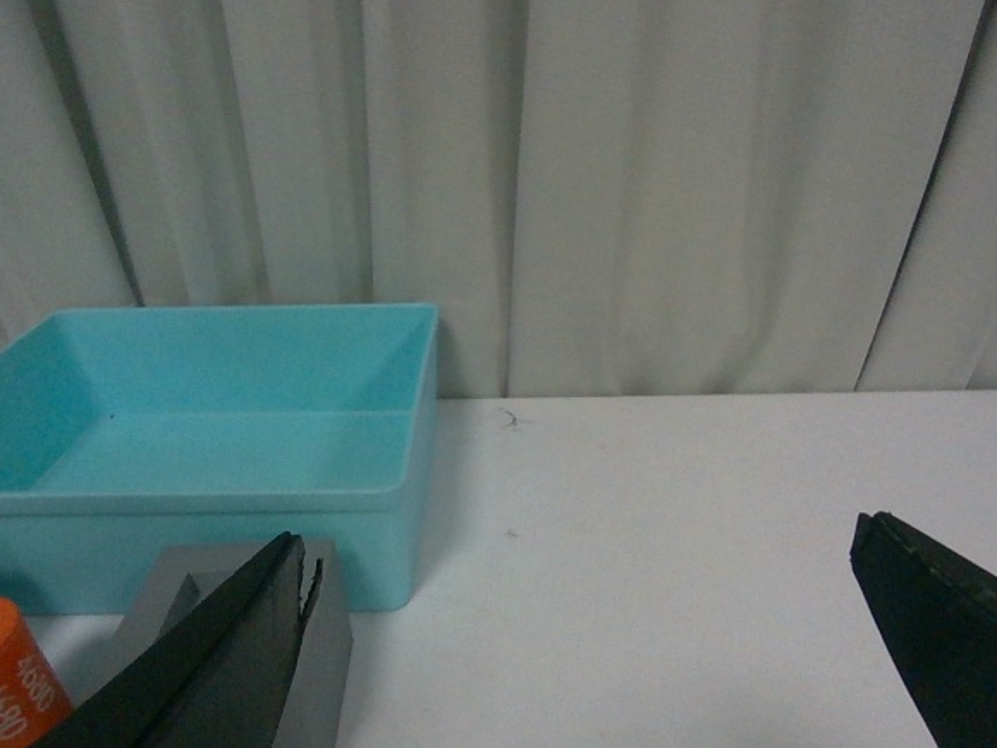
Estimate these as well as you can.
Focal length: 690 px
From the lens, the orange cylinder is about 307 millimeters away.
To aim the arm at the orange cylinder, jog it 231 millimeters left and 206 millimeters down.
